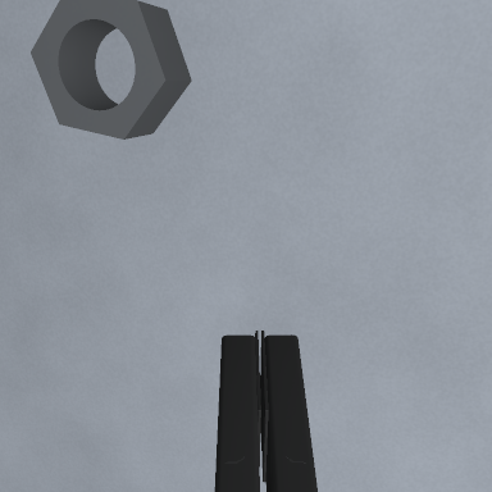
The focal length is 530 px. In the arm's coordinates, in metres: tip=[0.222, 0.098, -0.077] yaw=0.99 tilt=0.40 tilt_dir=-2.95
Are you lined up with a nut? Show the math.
Nut: pixel (77, 65)
Spot straight below the gripper: (266, 353)
Error right in the picture ~ -0.039 m
Error up in the picture ~ 0.065 m
Picture right, in the arm's axes = (cos(yaw), sin(yaw)) = (cos(0.99), sin(0.99)) = (0.549, 0.836)
Picture up, in the arm's axes = (-sin(yaw), cos(yaw)) = (-0.836, 0.549)
Move = error right * picture right + error up * picture up = -0.039 * (0.549, 0.836) + 0.065 * (-0.836, 0.549) = (-0.076, 0.003) m
Target = tip + move = (0.222, 0.098) + (-0.076, 0.003) = (0.146, 0.101) m
Distance to move = sqrt((-0.076)**2 + 0.003**2) = 0.076 m
Lined up (within 0.02 m)? 0.076 >= 0.02, so no
